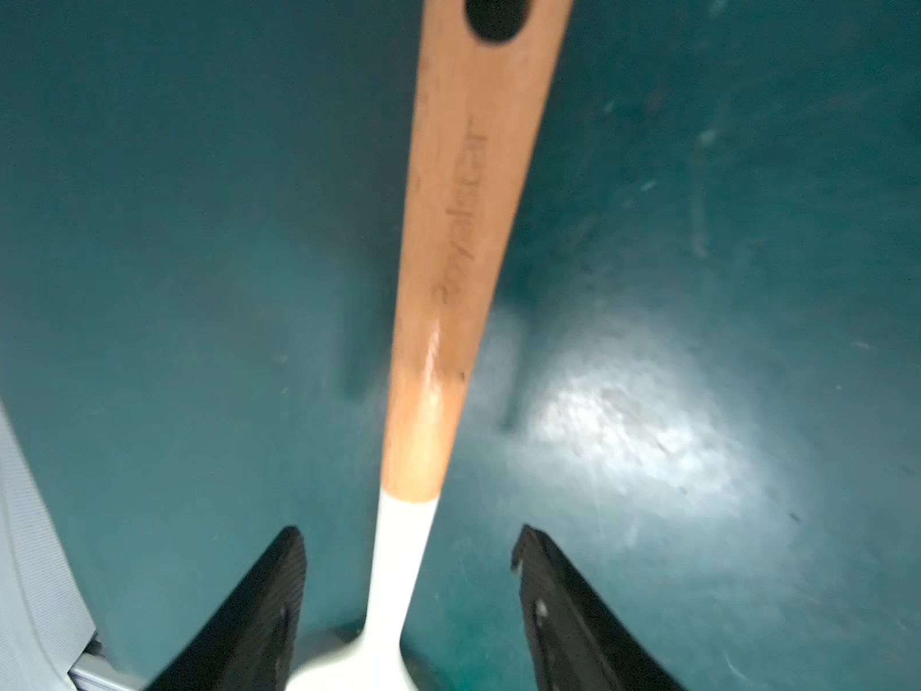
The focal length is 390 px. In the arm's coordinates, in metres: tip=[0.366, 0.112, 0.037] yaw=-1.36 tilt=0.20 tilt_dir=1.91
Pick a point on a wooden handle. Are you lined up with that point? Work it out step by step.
Wooden handle: pixel (481, 94)
Where the gripper would land: (420, 510)
Offset right in the picture: about 0.009 m
Offset up in the picture: about 0.091 m
Picture right, in the arm's axes = (cos(yaw), sin(yaw)) = (cos(-1.36), sin(-1.36)) = (0.209, -0.978)
Picture up, in the arm's axes = (-sin(yaw), cos(yaw)) = (0.978, 0.209)
Move = offset right * picture right + offset up * picture up = 0.009 * (0.209, -0.978) + 0.091 * (0.978, 0.209) = (0.091, 0.010) m
Target = tip + move = (0.366, 0.112) + (0.091, 0.010) = (0.457, 0.122) m
Distance to move = sqrt(0.091^2 + 0.010^2) = 0.092 m
Lined up (within 0.02 m)? 0.092 >= 0.02, so no
